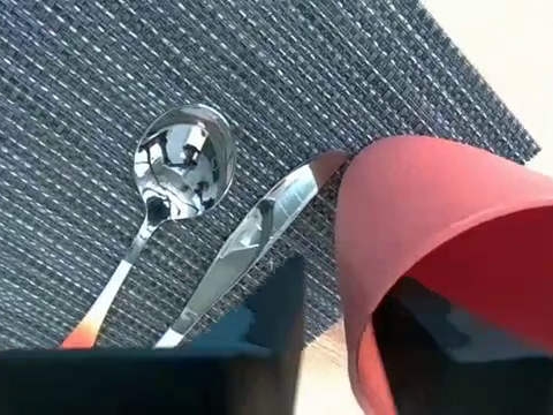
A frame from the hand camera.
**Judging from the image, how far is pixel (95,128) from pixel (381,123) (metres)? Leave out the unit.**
0.129

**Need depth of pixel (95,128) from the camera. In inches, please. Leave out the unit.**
6.8

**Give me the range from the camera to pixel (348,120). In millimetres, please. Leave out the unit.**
168

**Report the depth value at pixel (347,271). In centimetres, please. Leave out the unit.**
10.1

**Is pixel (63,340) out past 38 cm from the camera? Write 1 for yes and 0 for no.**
0

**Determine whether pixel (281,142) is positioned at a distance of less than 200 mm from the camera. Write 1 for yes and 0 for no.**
1

